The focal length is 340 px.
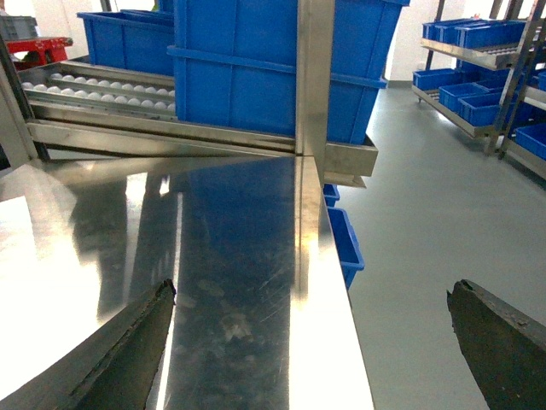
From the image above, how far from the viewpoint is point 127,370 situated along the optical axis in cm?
8.0

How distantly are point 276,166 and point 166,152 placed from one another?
25.1 centimetres

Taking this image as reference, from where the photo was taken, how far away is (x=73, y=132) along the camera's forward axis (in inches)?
28.73

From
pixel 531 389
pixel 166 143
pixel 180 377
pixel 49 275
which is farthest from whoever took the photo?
pixel 166 143

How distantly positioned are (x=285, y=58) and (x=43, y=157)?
0.581 m

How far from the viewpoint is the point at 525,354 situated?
71 mm

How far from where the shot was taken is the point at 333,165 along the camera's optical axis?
81.8 centimetres

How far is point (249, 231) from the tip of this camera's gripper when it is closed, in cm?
40.4

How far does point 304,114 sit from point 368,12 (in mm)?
235

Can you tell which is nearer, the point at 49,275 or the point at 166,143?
the point at 49,275

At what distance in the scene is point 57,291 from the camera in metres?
0.389

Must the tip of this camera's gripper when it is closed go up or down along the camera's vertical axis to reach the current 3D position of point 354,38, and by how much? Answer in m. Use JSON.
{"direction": "up", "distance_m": 0.384}

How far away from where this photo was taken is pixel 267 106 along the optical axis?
0.786 meters

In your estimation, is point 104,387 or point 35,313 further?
point 35,313

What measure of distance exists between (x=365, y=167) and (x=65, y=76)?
0.968 m

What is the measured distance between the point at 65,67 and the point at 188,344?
1.145 meters

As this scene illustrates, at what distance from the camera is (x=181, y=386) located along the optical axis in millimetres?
292

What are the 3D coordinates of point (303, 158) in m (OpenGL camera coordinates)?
(0.052, 0.118, -0.744)

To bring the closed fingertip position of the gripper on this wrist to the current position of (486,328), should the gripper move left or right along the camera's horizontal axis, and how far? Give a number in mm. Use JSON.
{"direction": "right", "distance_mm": 41}

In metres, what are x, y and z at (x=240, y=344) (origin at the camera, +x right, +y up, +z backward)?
(-0.037, -0.126, -0.329)

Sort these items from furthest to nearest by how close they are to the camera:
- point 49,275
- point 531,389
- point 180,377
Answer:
1. point 49,275
2. point 180,377
3. point 531,389

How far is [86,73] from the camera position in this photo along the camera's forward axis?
111.9 centimetres

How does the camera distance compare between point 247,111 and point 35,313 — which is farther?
point 247,111

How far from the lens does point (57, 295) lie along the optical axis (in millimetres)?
385

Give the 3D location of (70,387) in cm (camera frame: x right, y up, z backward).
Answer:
(-3.9, -3.3, -6.4)

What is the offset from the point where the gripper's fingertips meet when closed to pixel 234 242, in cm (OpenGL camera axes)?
(-7.1, -1.7, -37.6)

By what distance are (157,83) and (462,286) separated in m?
1.229
